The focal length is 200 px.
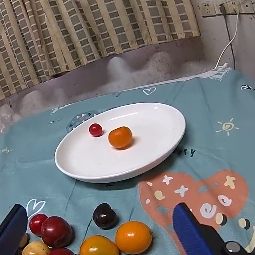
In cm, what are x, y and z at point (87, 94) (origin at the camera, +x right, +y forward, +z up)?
(-24.0, 121.5, 20.9)

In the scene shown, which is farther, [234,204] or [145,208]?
[145,208]

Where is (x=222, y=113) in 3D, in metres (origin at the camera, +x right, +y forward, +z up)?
(0.194, 0.381, 0.032)

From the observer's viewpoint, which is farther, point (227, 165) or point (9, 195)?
point (9, 195)

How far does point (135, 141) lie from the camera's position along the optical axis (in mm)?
392

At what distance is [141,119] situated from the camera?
45.3 cm

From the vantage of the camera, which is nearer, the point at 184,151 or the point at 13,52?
the point at 184,151

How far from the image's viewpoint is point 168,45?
1040mm

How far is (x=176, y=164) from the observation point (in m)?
0.303

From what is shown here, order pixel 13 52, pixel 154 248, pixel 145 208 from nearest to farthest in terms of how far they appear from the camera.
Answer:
1. pixel 154 248
2. pixel 145 208
3. pixel 13 52

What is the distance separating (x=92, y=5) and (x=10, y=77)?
69.3 centimetres

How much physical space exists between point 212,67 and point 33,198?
3.608ft

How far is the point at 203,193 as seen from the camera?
0.232 m

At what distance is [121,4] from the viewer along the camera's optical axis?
870 millimetres

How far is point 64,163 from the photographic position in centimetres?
36.1

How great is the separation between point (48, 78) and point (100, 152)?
78.6 cm

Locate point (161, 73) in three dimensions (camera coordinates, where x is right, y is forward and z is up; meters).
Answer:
(0.196, 1.118, 0.306)

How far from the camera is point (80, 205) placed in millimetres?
278

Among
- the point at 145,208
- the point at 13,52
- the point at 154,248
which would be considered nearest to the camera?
the point at 154,248

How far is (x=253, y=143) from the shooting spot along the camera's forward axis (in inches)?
10.95

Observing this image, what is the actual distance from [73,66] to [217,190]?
911 mm

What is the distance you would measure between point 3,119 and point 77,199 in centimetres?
125.7

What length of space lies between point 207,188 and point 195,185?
0.018 m
